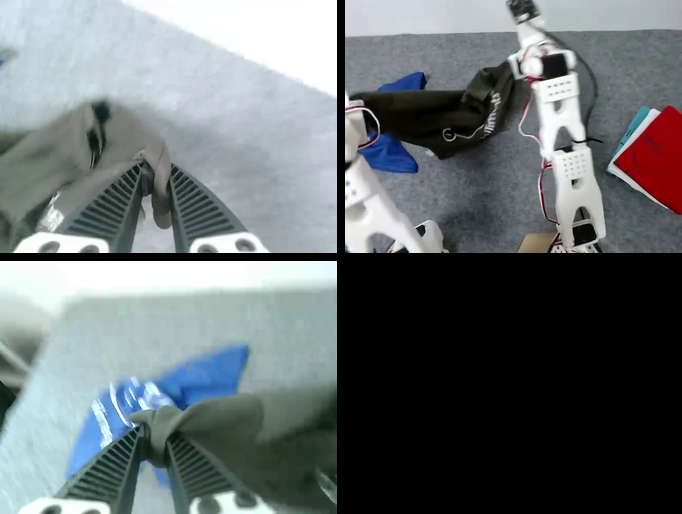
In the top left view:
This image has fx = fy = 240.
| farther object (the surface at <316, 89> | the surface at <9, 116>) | The surface at <316, 89> |
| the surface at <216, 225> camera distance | 8.5 cm |
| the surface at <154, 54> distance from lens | 31.1 cm |
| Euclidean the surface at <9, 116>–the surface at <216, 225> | 27.3 cm |
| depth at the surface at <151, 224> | 25.3 cm |
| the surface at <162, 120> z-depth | 28.7 cm |
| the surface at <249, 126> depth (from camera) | 29.9 cm |
